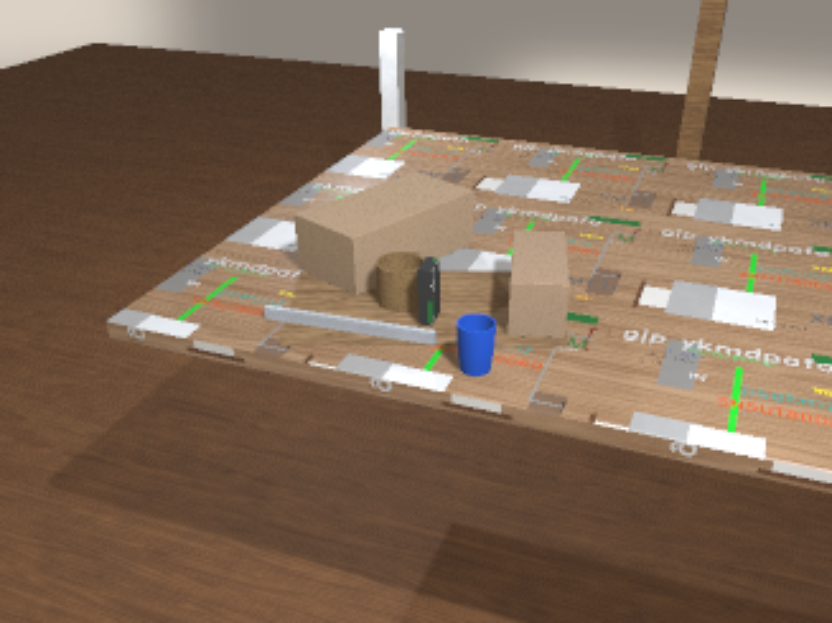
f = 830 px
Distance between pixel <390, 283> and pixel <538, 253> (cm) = 20.8
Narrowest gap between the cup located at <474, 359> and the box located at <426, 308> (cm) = 9.5
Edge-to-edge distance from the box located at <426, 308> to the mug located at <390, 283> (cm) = 1.1
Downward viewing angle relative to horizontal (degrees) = 28
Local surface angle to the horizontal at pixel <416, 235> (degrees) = 90
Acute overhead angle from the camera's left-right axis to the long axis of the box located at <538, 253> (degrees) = 83
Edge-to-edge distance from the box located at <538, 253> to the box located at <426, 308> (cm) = 9.6
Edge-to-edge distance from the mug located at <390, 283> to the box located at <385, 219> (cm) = 2.4
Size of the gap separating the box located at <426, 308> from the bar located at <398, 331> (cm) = 3.8
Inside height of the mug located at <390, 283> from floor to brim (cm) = 5.3
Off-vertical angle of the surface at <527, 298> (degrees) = 0
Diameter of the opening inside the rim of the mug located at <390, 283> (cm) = 6.2
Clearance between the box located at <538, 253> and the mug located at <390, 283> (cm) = 11.9
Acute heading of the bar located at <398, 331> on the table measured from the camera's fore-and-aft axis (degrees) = 71
